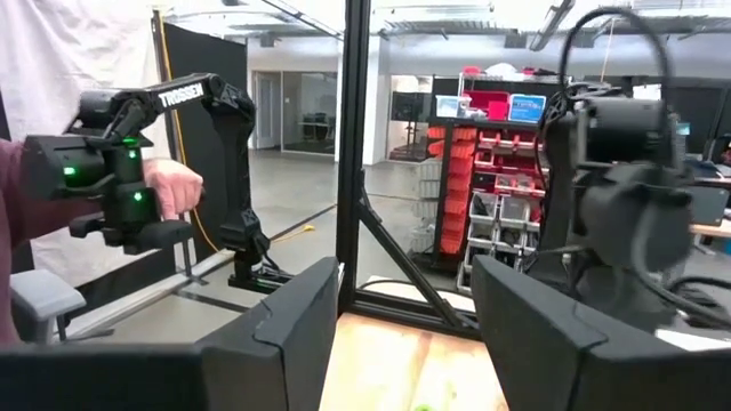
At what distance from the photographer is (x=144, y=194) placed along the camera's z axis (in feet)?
1.385

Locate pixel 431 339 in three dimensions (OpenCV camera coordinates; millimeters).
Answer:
(119, 243, 680)

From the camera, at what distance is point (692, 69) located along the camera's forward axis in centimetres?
396.1

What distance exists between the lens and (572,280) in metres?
0.359

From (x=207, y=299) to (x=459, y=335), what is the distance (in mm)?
2160

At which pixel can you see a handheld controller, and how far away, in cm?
[103,171], 40.3 cm

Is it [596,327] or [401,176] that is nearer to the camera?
[596,327]

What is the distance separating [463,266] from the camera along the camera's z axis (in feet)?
7.955

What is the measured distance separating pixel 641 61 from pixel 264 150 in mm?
4975

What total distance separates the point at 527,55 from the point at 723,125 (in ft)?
7.065

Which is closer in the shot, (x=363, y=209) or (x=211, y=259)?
(x=363, y=209)

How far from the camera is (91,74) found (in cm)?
198.4

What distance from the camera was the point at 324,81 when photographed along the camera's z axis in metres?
5.293

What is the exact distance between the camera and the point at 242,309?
2332 mm

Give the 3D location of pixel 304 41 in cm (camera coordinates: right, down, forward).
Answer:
(-89.1, -237.3, 522.4)

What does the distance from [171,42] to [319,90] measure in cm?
299.6

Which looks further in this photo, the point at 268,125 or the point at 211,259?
the point at 268,125

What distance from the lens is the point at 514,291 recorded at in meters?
0.080
